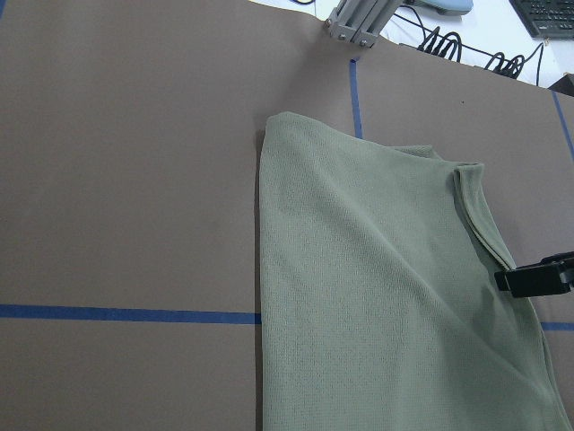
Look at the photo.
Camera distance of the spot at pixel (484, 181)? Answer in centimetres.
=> ~56.5 centimetres.
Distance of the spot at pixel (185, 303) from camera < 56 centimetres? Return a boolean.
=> True
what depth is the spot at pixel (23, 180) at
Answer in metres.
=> ~0.356 metres.
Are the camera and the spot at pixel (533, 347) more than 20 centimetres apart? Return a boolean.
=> True
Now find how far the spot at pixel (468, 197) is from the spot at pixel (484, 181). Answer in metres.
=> ~0.053 metres.
